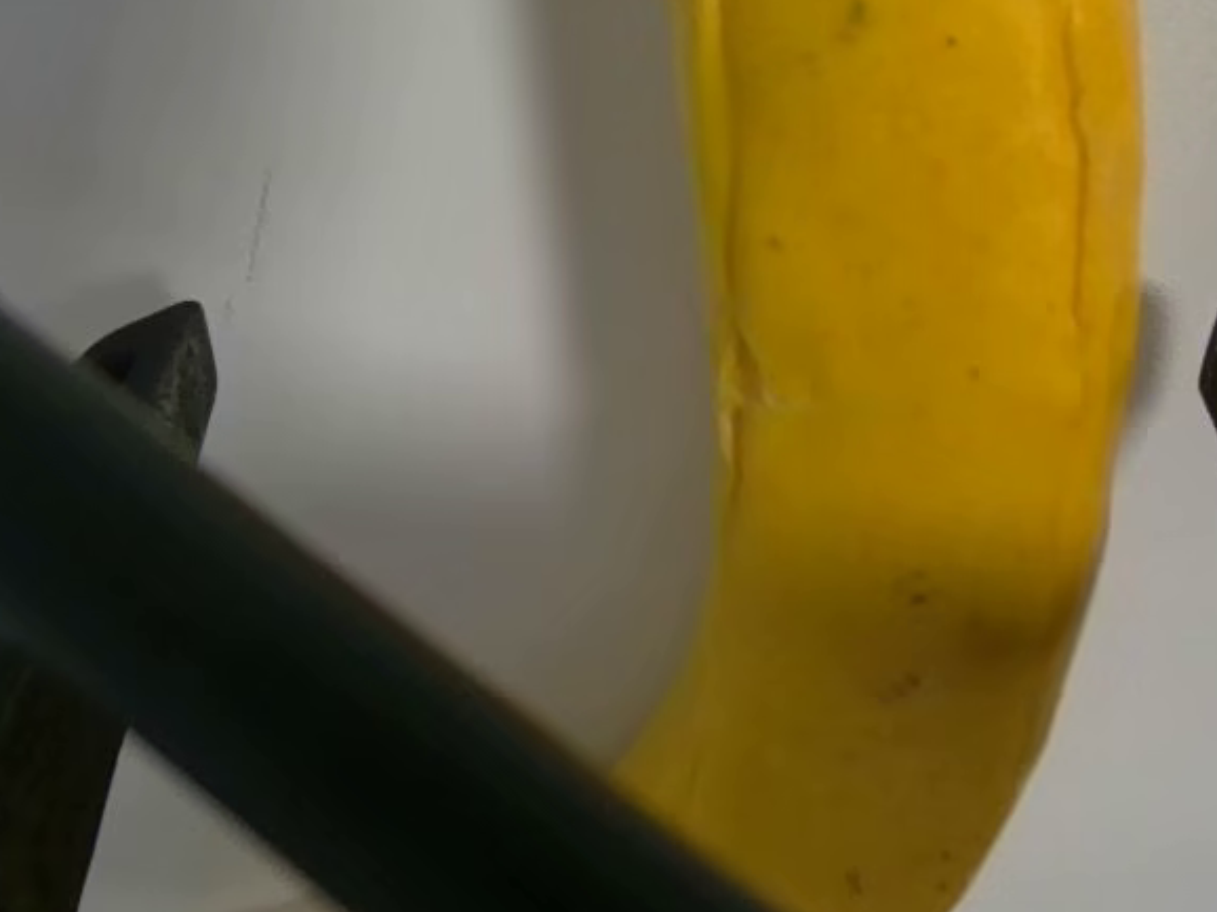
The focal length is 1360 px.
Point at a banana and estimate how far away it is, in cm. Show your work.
Pixel: (912, 251)
Endpoints: (708, 290), (1135, 307)
Apparent size = √((1135 - 708)² + (307 - 290)²) = 427 px
Real size ≈ 3.2 cm
Depth = focal length · real size / apparent size = 1360 · 3.2 / 427 = 10.2 cm
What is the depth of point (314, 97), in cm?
13.0
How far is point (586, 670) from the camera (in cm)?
16.4
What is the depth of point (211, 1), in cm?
12.6
